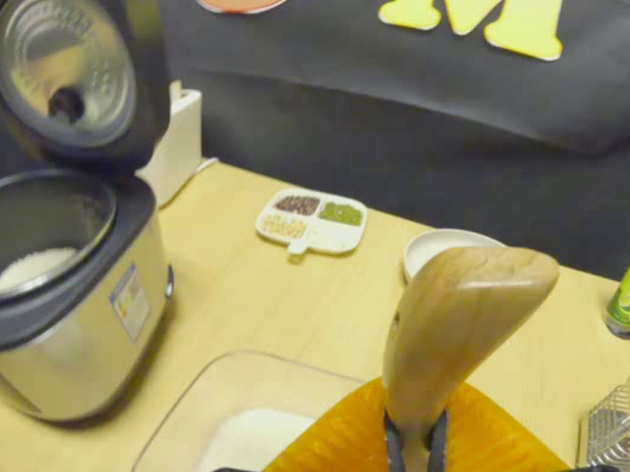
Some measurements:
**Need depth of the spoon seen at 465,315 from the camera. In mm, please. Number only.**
80

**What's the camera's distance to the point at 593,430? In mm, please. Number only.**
248

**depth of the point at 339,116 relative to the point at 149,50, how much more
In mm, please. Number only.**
477

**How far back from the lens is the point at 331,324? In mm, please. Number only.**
434

